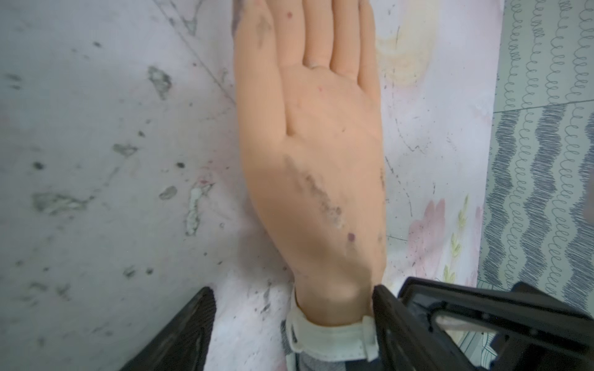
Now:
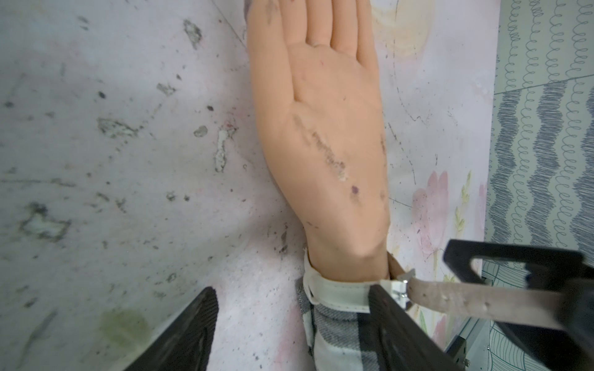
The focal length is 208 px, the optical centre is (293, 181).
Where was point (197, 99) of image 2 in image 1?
[165, 156]
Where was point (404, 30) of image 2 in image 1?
[404, 57]
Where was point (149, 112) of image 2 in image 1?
[103, 178]
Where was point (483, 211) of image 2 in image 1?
[479, 233]
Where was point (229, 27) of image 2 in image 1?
[206, 71]
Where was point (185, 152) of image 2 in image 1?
[148, 219]
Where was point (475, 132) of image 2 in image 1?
[474, 154]
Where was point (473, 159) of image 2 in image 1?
[471, 182]
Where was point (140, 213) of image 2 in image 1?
[89, 297]
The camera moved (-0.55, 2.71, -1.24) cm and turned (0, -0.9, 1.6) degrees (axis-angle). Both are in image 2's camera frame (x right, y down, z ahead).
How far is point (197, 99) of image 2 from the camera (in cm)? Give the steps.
In image 1: (165, 156)
Lens distortion: small
With the camera's turn undone = (165, 156) rotated by (0, 0.9, -1.6) degrees = (169, 160)
Shift in y = 160 - 99 = 61 px
Pixels from centre = 160 - 181 = -21 px
Depth = (focal length * move down - pixels from centre * move ahead) / shift = (208 * 2.71 - (-21) * (-1.24)) / 61 = (563.68 - 26.04) / 61 = 537.64 / 61 = 8.8 cm
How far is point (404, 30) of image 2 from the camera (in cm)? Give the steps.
In image 1: (404, 57)
Lens distortion: small, but non-square pixels can throw off triangulation
Depth by eye ~ 19.0 cm
